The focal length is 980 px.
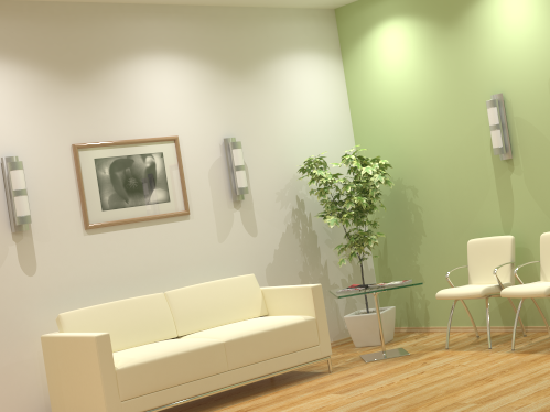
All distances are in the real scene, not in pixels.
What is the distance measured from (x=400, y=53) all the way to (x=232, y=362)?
3.55m

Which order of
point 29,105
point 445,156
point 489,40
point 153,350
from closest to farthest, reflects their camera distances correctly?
point 153,350 → point 29,105 → point 489,40 → point 445,156

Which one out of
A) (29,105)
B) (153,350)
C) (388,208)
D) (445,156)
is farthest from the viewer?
(388,208)

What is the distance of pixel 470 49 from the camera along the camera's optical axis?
8642mm

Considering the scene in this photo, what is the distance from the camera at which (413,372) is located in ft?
24.6

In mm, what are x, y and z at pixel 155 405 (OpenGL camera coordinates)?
(-843, -1429, -7121)

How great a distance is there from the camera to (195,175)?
877 cm

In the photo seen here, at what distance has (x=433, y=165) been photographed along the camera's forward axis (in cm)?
916

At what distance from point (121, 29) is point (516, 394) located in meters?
4.55

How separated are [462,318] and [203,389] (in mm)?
2881

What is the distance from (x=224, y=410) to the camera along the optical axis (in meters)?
7.32

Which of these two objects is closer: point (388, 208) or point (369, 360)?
point (369, 360)

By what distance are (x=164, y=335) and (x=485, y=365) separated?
2.55 metres

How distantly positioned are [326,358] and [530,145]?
251cm

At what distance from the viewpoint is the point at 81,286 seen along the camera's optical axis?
802 centimetres

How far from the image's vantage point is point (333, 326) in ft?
31.4

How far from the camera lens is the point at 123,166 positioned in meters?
8.34

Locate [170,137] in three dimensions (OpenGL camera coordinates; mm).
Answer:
(-903, 600, -8620)

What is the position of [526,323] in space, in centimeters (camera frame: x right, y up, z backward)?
(222, -104, -851)

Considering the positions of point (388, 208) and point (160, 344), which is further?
point (388, 208)

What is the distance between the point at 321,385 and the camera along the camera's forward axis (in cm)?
767

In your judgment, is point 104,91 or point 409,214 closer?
point 104,91

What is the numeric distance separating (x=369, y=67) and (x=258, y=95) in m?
1.21
